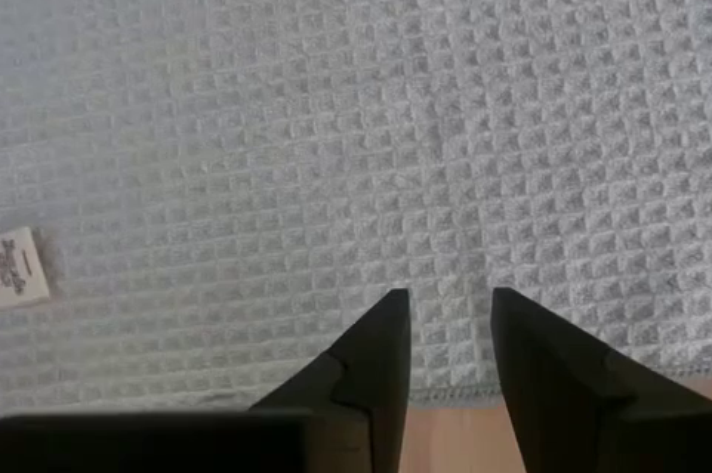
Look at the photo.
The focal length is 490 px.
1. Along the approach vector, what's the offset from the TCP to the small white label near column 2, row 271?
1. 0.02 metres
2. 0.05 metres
2
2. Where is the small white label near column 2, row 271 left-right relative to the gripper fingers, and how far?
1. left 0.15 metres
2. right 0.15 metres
1
